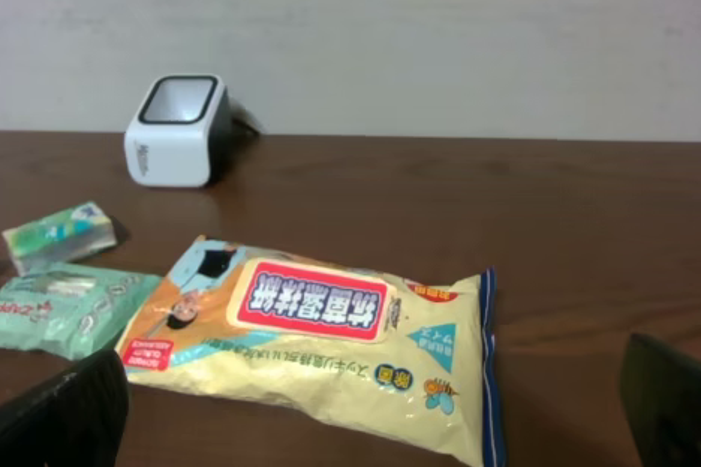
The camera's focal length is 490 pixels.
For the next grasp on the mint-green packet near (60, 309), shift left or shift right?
left
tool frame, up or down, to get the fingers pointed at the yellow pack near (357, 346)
down
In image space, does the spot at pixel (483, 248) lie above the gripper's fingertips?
Yep
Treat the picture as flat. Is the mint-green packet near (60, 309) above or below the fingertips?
Above
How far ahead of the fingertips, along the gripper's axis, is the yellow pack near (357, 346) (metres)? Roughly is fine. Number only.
0.13
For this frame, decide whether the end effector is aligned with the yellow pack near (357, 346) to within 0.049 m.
Nope
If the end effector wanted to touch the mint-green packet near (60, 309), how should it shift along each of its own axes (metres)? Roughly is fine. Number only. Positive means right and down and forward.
[-0.19, 0.11, 0.18]
